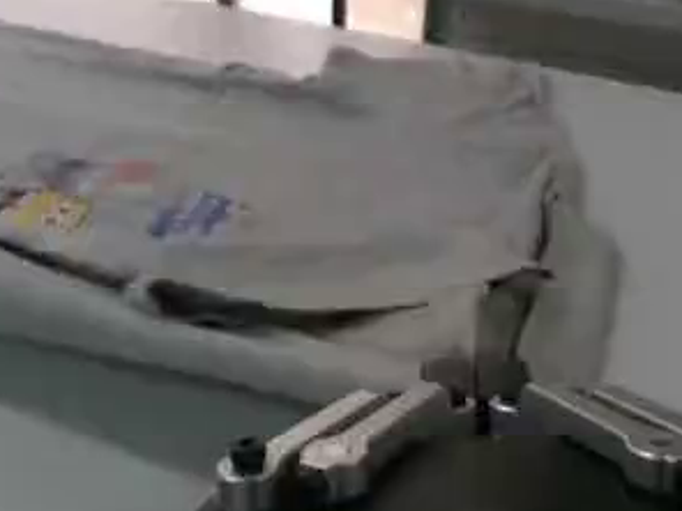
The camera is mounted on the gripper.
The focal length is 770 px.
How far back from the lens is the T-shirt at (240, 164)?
Approx. 44.3 centimeters
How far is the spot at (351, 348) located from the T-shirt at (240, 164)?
Approx. 17.3 centimeters
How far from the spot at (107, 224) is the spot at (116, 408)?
Approx. 10.9 centimeters
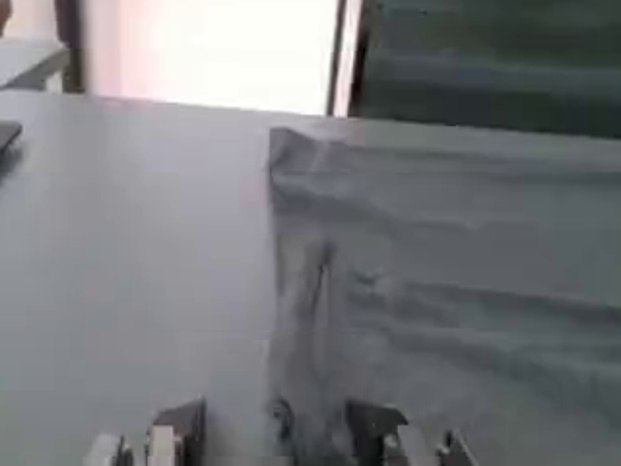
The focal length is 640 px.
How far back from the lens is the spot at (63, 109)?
Approx. 52.0 centimeters
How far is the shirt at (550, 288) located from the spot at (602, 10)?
Approx. 126.6 centimeters
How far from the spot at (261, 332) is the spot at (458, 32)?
Approx. 112.0 centimeters
